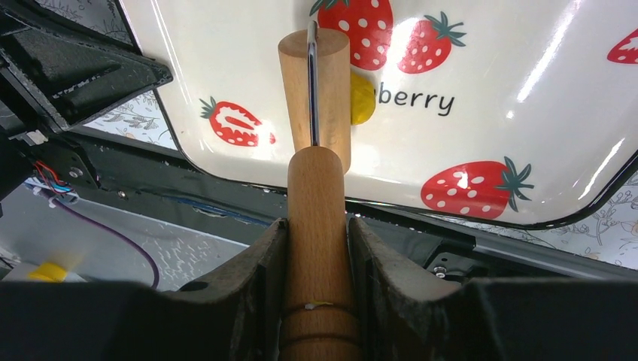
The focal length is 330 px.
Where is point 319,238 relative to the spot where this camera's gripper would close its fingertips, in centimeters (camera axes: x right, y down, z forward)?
(0.0, 0.3, -2.0)

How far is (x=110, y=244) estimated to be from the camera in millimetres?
551

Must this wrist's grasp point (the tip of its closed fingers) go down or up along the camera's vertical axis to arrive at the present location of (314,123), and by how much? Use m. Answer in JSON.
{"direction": "up", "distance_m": 0.050}

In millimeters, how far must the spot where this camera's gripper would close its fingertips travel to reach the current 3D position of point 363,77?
125

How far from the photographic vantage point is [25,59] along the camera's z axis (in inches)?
7.65

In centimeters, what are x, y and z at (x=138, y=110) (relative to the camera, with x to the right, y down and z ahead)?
(-17.2, -7.0, 30.3)

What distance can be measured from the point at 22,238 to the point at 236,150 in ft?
2.011

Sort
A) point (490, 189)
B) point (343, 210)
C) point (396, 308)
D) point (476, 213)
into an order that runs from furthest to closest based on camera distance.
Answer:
point (476, 213)
point (490, 189)
point (343, 210)
point (396, 308)

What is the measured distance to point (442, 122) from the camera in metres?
0.238

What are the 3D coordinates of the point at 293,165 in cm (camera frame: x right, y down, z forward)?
(-1.4, -0.9, 16.0)

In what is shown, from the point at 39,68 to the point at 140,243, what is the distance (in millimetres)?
371

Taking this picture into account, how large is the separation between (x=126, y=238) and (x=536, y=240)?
537mm

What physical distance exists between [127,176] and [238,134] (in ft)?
0.606

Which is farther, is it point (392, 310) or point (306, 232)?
point (306, 232)

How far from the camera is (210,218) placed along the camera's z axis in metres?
0.406

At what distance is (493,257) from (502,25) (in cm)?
23.8

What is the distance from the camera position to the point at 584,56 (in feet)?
0.609

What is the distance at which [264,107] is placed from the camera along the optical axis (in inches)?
10.49

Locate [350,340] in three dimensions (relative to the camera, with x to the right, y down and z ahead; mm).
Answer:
(9, 52, 107)

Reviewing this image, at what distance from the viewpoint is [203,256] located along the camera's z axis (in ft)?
1.609

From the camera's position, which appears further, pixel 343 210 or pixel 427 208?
pixel 427 208

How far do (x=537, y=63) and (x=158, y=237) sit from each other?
0.494 m

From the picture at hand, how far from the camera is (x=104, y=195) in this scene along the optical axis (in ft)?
1.398

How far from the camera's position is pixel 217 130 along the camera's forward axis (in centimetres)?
29.7

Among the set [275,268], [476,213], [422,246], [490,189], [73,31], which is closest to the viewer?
[275,268]

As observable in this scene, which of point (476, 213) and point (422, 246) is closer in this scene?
point (476, 213)

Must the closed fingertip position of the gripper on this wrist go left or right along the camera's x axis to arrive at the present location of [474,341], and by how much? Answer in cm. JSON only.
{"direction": "right", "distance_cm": 2.0}
